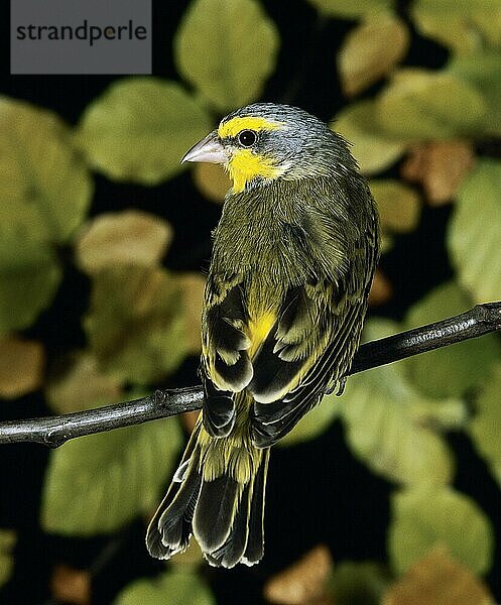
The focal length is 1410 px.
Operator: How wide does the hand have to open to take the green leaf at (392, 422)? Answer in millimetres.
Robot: about 34 mm
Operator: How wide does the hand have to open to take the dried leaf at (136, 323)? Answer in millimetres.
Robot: about 31 mm
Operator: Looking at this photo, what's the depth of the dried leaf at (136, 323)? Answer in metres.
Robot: about 0.42 m
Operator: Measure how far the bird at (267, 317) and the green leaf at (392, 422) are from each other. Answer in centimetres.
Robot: about 16 cm
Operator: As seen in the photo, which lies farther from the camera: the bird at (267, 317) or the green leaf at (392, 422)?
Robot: the green leaf
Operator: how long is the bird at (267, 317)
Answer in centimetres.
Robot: about 10 cm
